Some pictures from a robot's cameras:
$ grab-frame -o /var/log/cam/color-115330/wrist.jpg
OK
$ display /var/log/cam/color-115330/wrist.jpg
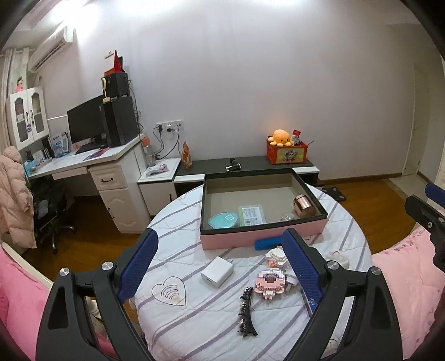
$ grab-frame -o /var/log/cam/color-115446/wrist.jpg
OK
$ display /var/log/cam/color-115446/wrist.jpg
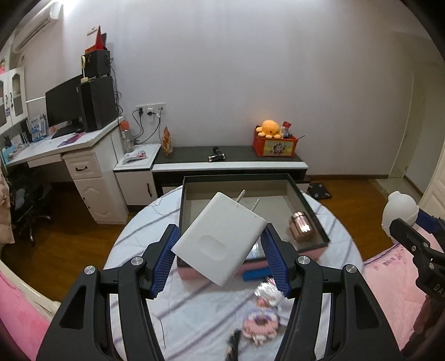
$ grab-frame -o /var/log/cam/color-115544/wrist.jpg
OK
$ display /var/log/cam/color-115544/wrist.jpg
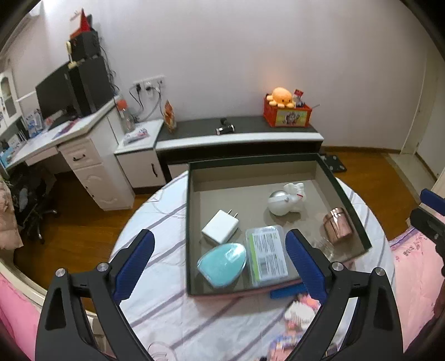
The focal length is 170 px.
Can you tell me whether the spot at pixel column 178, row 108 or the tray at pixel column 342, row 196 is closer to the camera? the tray at pixel column 342, row 196
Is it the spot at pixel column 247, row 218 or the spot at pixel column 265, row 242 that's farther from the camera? the spot at pixel column 247, row 218
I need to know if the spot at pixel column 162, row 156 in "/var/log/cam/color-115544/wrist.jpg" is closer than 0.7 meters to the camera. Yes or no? no
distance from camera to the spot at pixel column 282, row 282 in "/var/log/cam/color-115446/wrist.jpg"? 0.066 meters
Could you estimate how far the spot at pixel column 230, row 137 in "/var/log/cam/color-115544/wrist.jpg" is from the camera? 1.043 meters
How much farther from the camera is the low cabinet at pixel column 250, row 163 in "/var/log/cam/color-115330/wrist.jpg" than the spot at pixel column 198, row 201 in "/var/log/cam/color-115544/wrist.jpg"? 1.092 meters
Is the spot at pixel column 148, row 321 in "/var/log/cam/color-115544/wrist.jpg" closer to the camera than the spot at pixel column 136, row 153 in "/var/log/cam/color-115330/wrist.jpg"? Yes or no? yes
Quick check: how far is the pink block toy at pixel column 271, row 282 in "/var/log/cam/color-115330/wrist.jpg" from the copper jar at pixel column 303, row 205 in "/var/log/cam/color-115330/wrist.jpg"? 0.206 meters
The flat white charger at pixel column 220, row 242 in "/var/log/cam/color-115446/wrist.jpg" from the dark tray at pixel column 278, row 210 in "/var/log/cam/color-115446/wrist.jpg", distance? 0.345 meters
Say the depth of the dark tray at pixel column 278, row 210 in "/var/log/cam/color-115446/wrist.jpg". 0.402 meters
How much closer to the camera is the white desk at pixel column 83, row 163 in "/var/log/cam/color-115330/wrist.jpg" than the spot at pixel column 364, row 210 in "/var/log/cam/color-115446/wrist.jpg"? 0.380 meters
